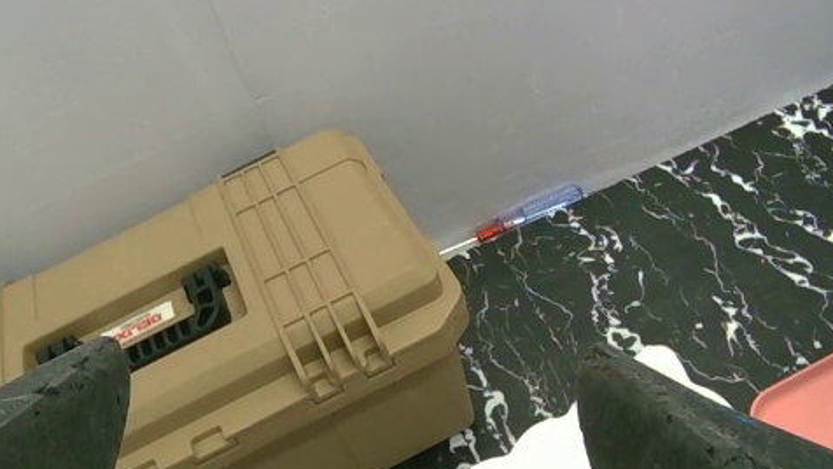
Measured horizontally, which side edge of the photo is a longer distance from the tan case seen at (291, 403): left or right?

Right

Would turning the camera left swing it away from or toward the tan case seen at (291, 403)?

Toward

